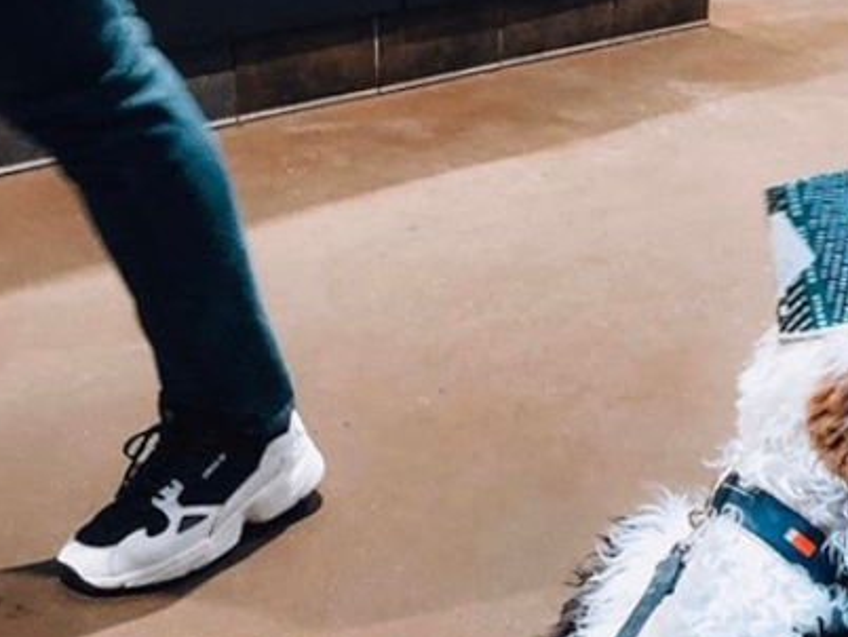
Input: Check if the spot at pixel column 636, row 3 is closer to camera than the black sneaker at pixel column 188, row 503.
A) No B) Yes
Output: A) No
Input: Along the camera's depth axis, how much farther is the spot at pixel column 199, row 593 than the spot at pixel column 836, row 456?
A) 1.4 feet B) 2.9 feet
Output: B) 2.9 feet
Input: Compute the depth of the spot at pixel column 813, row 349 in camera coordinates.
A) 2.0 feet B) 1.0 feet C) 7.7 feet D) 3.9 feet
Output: C) 7.7 feet
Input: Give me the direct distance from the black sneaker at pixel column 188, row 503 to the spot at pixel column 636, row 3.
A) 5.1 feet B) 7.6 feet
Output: B) 7.6 feet
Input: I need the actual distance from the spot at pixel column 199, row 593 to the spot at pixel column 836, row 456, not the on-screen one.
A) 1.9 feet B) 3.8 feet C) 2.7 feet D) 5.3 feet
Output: B) 3.8 feet
